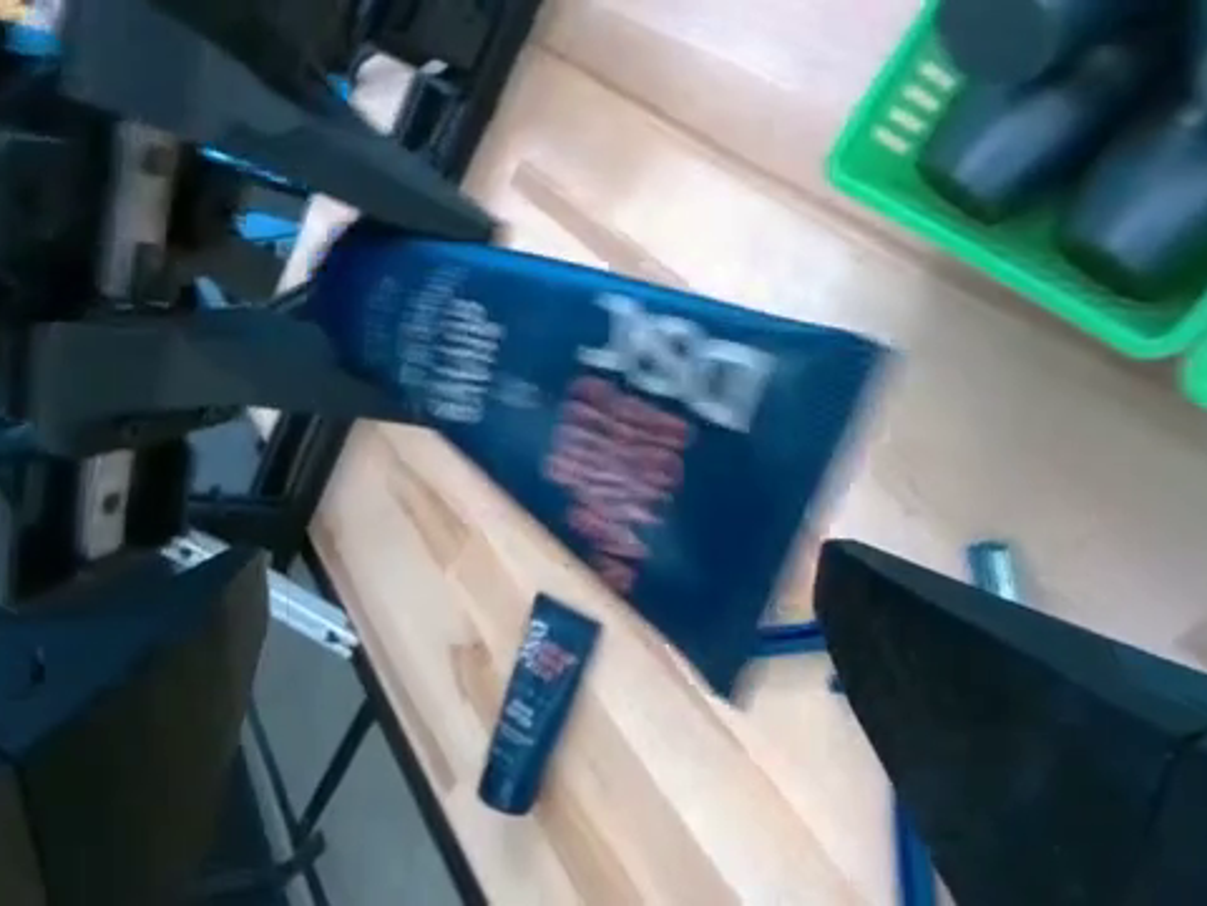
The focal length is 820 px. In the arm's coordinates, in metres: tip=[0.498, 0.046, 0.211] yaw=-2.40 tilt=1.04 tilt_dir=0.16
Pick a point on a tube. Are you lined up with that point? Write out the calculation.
Tube: pixel (602, 454)
Where the gripper would land, going straight down: (1133, 576)
Gap right in the picture ≈ 0.011 m (measured parallel to the ground, though from here the point appears left of the landing spot)
Gap up in the picture ≈ 0.016 m
Picture right, in the arm's axes = (cos(yaw), sin(yaw)) = (cos(-2.40), sin(-2.40)) = (-0.737, -0.675)
Picture up, in the arm's axes = (-sin(yaw), cos(yaw)) = (0.675, -0.737)
Move = gap right · picture right + gap up · picture up = 0.011 · (-0.737, -0.675) + 0.016 · (0.675, -0.737) = (0.003, -0.019) m
Goal = tip + move = (0.498, 0.046) + (0.003, -0.019) = (0.501, 0.027) m
Length of the move = √(0.003² + (-0.019)²) = 0.019 m
Lined up (within 0.02 m)? 0.019 < 0.02, so yes
